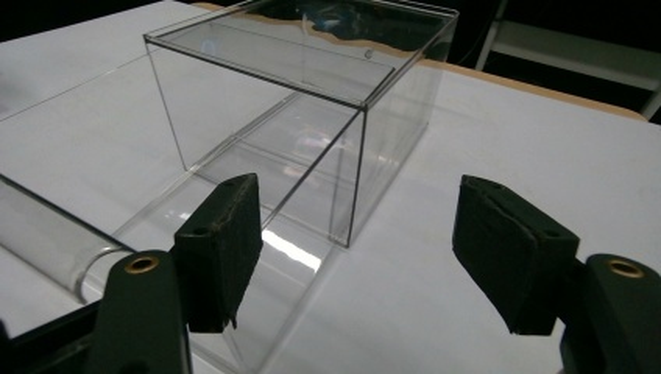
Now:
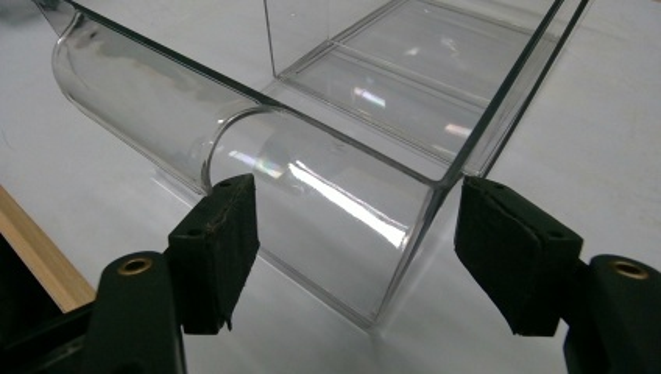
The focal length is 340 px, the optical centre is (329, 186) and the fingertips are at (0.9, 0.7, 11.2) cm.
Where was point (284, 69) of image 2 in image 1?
[194, 162]
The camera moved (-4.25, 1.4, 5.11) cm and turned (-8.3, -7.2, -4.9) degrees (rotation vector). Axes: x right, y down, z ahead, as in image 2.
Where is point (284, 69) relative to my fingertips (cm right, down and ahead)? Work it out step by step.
Match in image 1: (194, 162)
Lens distortion: small
With the camera's turn undone = (194, 162) rotated by (8.3, 7.2, 4.9) degrees = (243, 104)
Shift in x = 243 − 284 = -41 px
Pixels from centre = 243 − 329 = -86 px
Depth = (focal length × move right − pixels from centre × move ahead) / shift = (340 × (-4.25) − (-86) × 5.11) / (-41) = (-1445 − (-439.46)) / (-41) = -1005.54 / (-41) = 24.5 cm
Right of the camera = (x − centre x) × depth / focal length = (284 − 329) × 24.5 / 340 = -3.2 cm
Down from the camera = (y − centre y) × depth / focal length = (69 − 186) × 24.5 / 340 = -8.4 cm
From the fingertips = (right, down, depth) − fingertips = (-3.2, -8.4, 24.5) − (0.9, 0.7, 11.2) = (-4.1, -9.1, 13.3) cm
Between the fingers? no
